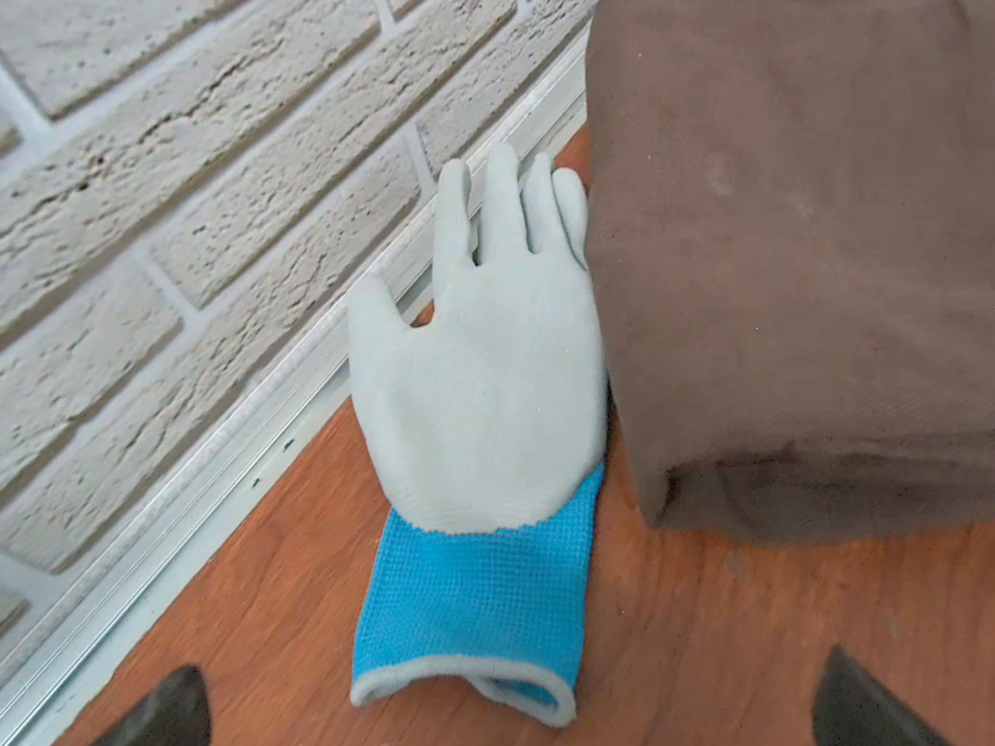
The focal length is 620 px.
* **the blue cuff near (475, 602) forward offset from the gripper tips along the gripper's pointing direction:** 6.7 centimeters
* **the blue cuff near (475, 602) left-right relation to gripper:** left
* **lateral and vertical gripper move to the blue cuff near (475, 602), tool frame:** 1.3 centimeters left, 6.2 centimeters down
